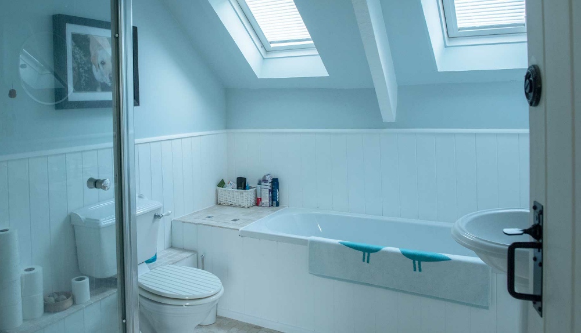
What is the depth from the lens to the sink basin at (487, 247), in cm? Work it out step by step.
Edges: (454, 239), (530, 240)
True span parallel to the image plane ≈ 26.4 cm
Span in pixels = √((530 - 454)² + (240 - 239)²) = 76 px
Focal length ≈ 490 px
Depth = focal length · true span / span in pixels = 490 · 26.4 / 76 = 170.2 cm
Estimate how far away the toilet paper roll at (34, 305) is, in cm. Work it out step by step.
Edges: (33, 295), (33, 319)
True span parallel to the image plane ≈ 7.9 cm
Span in pixels = 319 - 295 = 24 px
Depth = focal length · true span / span in pixels = 490 · 7.9 / 24 = 161.3 cm
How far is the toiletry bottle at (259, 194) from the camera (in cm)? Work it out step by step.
Edges: (259, 178), (258, 206)
True span parallel to the image plane ≈ 20.9 cm
Span in pixels = √((259 - 258)² + (206 - 178)²) = 28 px
Depth = focal length · true span / span in pixels = 490 · 20.9 / 28 = 365.8 cm
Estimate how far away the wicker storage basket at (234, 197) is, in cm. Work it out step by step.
Edges: (216, 197), (256, 198)
True span parallel to the image plane ≈ 29.9 cm
Span in pixels = √((256 - 216)² + (198 - 197)²) = 40 px
Depth = focal length · true span / span in pixels = 490 · 29.9 / 40 = 366.3 cm
